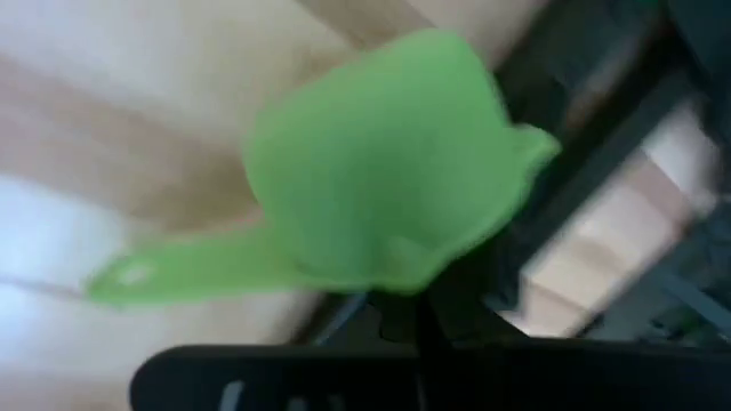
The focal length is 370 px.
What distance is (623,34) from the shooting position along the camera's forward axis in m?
0.12

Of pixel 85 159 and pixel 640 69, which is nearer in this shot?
pixel 85 159

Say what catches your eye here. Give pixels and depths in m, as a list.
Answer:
- green measuring cup (377, 206): 0.094 m

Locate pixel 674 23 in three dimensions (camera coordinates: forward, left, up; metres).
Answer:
(0.124, -0.103, 0.061)

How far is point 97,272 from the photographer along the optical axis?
136 millimetres

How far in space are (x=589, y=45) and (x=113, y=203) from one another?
0.17m

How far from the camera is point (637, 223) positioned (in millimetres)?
197

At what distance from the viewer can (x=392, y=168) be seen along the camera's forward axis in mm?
93

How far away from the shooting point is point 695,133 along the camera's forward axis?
0.17 metres

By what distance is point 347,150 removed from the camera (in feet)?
0.31

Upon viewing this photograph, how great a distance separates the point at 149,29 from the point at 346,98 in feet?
0.20

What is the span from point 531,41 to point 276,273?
0.11 metres

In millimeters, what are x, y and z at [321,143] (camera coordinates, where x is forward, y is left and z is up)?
(94, 12, 16)

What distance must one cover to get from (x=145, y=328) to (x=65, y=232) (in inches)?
2.12

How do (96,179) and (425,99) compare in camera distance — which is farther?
(96,179)

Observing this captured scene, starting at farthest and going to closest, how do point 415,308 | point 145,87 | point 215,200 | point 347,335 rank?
1. point 215,200
2. point 145,87
3. point 415,308
4. point 347,335

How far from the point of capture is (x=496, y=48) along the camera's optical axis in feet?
0.43

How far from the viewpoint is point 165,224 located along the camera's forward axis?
134 millimetres
